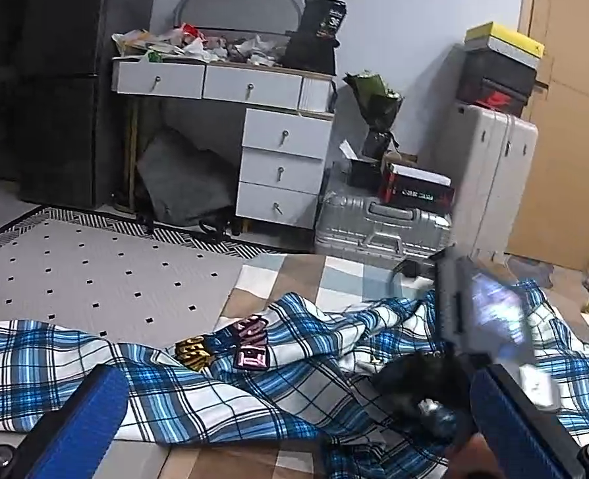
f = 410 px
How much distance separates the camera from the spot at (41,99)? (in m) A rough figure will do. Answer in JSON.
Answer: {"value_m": 1.5}
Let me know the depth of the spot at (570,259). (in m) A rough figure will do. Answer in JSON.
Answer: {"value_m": 2.0}
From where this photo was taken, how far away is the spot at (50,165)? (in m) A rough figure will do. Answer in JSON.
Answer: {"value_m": 1.7}
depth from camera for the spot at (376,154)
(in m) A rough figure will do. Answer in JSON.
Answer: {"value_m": 1.8}
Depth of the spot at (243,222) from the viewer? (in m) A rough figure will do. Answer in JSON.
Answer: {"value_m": 1.7}
